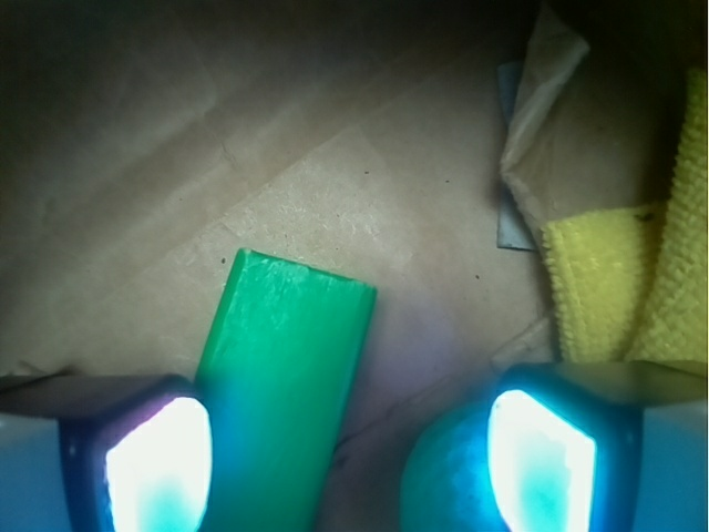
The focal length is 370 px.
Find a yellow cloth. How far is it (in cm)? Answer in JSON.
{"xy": [632, 277], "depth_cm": 7.5}
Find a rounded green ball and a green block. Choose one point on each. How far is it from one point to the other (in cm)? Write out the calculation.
Rounded green ball: pixel (450, 488), depth ≈ 7.3 cm
Green block: pixel (284, 378), depth ≈ 7.1 cm
Difference across the image ≈ 4.1 cm
Depth difference = 7.3 - 7.1 = 0.2 cm
Total distance = √(difference across the image² + depth difference²) = √(4.1² + 0.2²) = 4.1 cm
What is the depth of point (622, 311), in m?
0.07
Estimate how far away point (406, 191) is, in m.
0.09
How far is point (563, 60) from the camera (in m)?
0.07
